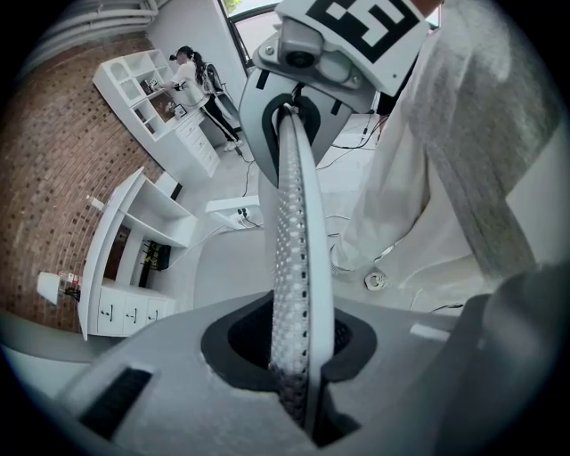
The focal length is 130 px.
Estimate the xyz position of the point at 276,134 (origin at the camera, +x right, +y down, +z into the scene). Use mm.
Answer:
(-8, -86, 115)

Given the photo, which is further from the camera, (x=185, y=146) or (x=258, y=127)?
(x=185, y=146)

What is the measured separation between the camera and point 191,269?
104.0cm

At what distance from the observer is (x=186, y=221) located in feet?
3.925

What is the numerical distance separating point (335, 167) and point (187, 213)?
5.008 feet

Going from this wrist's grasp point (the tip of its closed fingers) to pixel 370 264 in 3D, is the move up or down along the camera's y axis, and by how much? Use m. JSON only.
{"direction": "down", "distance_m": 0.214}

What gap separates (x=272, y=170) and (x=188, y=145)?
1689 millimetres

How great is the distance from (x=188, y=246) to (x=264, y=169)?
1423 mm

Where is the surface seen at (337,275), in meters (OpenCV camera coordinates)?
(0.335, 0.329, 0.802)

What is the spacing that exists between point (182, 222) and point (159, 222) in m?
0.343

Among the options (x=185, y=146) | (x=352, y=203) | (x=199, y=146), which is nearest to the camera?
(x=352, y=203)

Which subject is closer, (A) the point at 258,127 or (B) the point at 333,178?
(A) the point at 258,127

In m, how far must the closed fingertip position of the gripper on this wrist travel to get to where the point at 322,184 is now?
1.150

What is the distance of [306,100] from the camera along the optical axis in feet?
0.291

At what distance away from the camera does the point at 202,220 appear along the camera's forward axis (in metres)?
1.275

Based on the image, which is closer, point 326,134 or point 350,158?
point 326,134

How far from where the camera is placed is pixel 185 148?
45.83 inches

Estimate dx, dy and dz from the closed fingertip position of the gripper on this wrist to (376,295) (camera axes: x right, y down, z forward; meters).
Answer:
(0.560, 0.387, 0.575)

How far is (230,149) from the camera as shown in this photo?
1.807 m

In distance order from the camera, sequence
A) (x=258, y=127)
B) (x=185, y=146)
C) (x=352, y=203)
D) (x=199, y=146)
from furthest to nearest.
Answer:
(x=199, y=146), (x=185, y=146), (x=352, y=203), (x=258, y=127)

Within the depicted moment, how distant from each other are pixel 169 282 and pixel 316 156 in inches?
62.89

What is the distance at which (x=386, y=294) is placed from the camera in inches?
26.43

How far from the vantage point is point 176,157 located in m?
1.242

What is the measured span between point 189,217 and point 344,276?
1.483 m

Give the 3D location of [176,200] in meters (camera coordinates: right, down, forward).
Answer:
(-1.512, -0.332, 1.572)

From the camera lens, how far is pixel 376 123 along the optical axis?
1.493 m

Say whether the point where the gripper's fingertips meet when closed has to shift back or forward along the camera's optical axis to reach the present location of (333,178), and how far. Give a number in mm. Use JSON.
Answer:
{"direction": "forward", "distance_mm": 1038}
